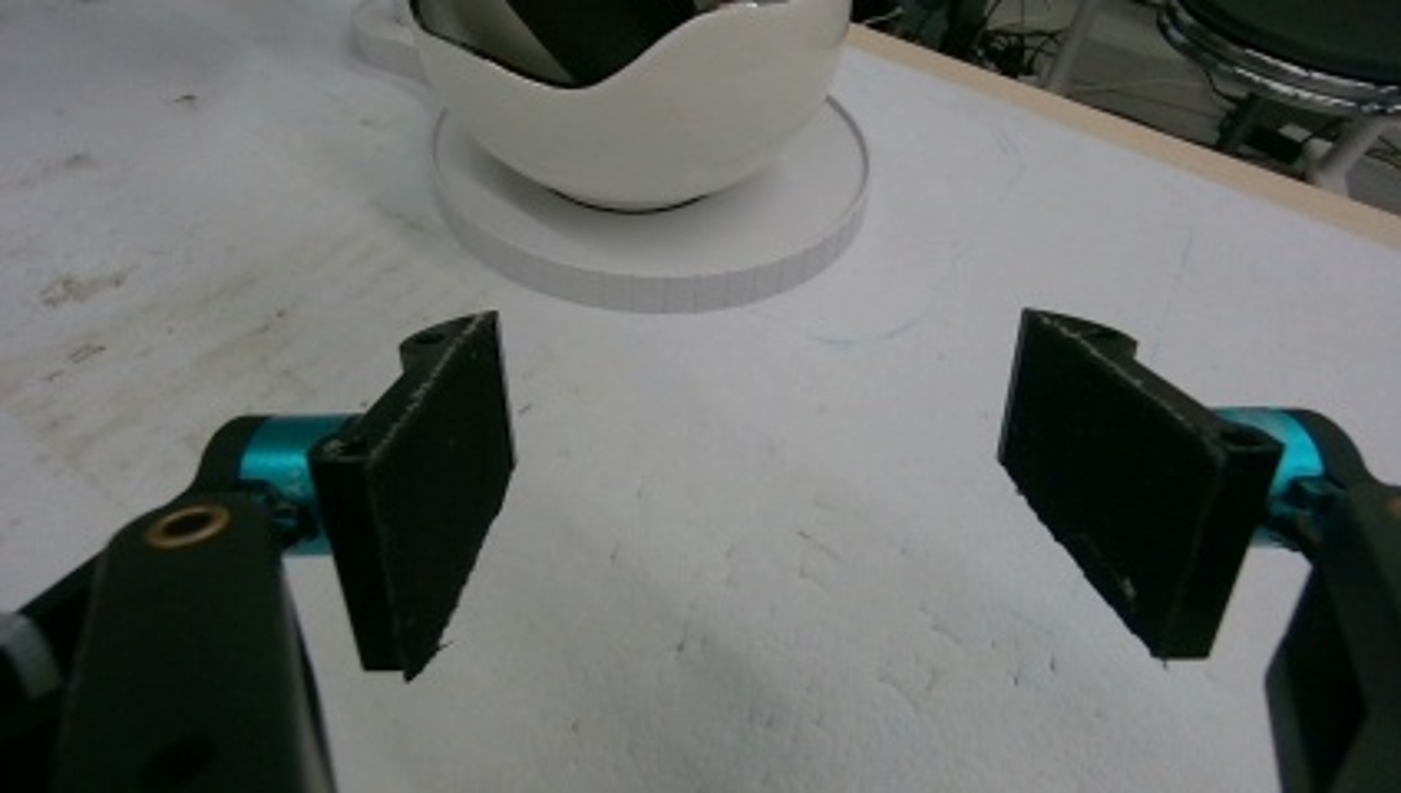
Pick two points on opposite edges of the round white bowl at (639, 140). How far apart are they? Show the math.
Physical span ≈ 10.8 cm
Opposite edges: (459, 119), (822, 100)
Span in pixels = sqrt((822 - 459)^2 + (119 - 100)^2) = 363 px
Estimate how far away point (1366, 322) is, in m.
0.257
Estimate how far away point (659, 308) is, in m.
0.229
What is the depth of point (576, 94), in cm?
18.1
